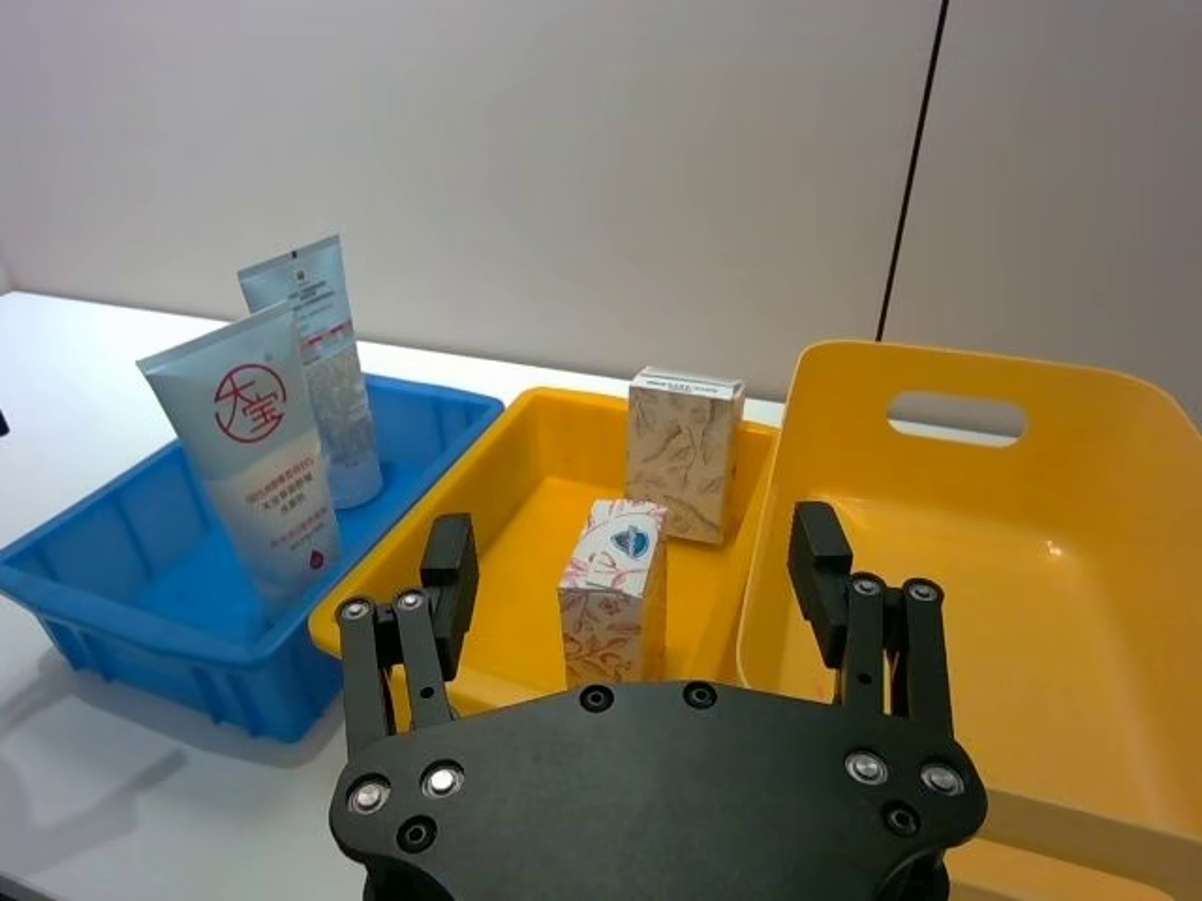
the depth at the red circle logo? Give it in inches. 13.0
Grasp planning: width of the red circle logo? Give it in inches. 1.3
